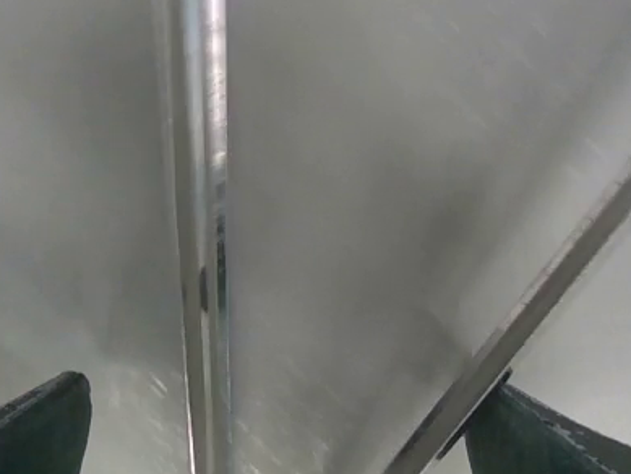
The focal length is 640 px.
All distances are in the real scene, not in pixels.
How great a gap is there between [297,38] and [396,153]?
3.1 centimetres

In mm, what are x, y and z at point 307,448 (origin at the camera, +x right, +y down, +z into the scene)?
(-2, 54, 157)

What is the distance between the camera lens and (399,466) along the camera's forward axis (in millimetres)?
156

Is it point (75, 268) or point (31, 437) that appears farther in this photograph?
point (75, 268)

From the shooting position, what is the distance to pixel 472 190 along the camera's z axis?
5.45 inches

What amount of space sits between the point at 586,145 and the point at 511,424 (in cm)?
6.0

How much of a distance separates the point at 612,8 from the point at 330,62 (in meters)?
0.055

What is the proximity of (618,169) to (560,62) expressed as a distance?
0.025 m

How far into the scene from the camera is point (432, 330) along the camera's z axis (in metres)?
0.147

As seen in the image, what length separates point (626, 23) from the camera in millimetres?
129

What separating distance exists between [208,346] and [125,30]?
7.3 centimetres

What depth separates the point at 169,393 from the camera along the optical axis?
15.5 cm

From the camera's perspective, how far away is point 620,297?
142 millimetres

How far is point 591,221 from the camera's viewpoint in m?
0.138

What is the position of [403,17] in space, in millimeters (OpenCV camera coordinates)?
(17, -43, 131)

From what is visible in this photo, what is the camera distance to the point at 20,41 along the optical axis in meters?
0.136

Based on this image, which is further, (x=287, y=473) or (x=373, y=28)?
(x=287, y=473)

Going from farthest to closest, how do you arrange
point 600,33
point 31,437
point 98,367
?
point 98,367
point 600,33
point 31,437

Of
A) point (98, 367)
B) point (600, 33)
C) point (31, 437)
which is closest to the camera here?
point (31, 437)

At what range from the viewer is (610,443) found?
0.326 feet

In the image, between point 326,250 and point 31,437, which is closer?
point 31,437

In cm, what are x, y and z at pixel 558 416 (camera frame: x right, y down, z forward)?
(4.4, 3.2, 11.3)

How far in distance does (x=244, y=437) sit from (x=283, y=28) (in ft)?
0.317
